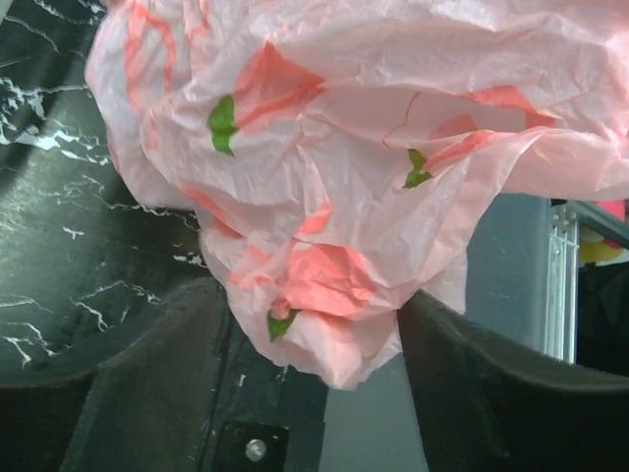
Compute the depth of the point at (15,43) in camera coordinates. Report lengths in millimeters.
358

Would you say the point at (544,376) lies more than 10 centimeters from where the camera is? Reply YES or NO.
NO

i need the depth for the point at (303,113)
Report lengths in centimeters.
13

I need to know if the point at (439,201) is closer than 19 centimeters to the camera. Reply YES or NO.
YES

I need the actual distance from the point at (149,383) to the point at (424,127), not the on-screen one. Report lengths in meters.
0.10

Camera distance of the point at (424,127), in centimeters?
13

